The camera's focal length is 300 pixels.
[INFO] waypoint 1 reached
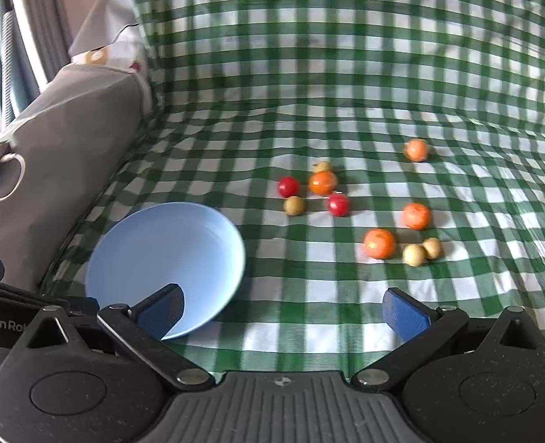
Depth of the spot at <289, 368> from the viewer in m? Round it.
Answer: 0.26 m
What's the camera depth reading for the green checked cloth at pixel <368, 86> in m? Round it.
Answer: 0.56 m
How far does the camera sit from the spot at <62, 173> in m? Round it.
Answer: 0.35 m
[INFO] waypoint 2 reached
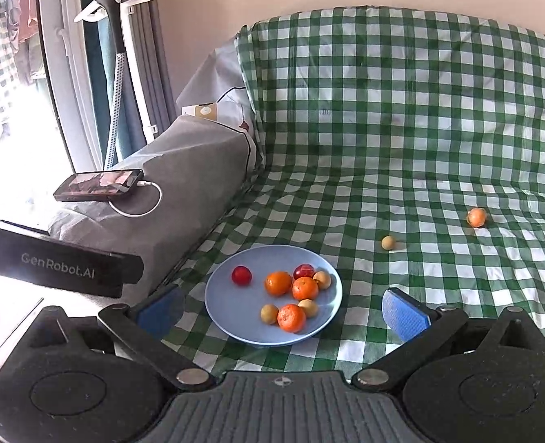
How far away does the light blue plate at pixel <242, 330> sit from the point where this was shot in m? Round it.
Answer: 0.38 m
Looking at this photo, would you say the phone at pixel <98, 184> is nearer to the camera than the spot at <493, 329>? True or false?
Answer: false
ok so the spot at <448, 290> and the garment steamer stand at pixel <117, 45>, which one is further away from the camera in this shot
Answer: the garment steamer stand at pixel <117, 45>
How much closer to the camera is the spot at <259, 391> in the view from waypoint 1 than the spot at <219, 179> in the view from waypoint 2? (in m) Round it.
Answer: 0.53 m
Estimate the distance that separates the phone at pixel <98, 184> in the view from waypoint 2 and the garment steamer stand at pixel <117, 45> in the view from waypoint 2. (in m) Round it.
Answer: 0.52 m
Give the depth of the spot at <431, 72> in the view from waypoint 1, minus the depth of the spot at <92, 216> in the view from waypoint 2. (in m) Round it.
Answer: 0.14 m
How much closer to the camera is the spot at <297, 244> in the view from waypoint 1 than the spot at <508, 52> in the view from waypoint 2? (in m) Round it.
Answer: 0.11 m
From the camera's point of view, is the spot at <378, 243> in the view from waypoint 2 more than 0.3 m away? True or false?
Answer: true
